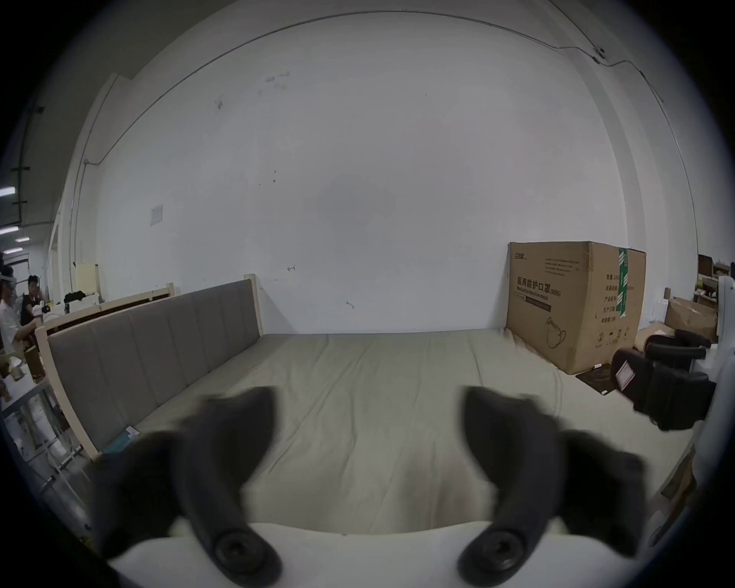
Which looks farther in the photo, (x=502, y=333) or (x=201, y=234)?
(x=201, y=234)

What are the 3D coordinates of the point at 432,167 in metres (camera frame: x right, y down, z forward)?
(0.358, -0.705, 1.034)

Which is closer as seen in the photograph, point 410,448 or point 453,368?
point 410,448

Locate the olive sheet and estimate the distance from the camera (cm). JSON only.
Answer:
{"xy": [370, 398], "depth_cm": 62.5}

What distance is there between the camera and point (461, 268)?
1121 millimetres

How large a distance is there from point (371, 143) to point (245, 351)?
4.364 ft

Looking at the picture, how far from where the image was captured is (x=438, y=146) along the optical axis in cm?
100.5

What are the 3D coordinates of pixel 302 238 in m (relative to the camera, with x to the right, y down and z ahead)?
(-0.370, -0.318, 1.171)

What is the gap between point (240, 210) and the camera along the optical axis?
1.17m

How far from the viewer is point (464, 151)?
992mm

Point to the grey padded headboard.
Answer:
(158, 350)

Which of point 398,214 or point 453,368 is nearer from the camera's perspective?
point 453,368

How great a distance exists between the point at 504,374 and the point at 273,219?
1382 mm

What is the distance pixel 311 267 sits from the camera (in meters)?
1.20

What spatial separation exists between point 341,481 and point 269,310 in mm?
1121

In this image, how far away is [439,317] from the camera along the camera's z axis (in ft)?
3.86

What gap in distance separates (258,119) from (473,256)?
165.9 centimetres

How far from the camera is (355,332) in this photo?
4.066ft

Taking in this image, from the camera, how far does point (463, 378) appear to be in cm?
68.1
